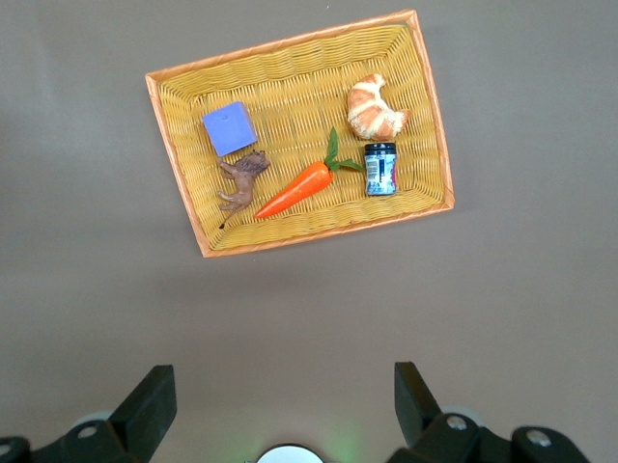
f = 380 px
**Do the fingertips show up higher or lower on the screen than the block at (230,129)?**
lower

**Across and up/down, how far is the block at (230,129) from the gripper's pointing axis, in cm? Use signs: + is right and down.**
-10.2, -16.4

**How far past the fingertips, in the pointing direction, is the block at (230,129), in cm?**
39.5

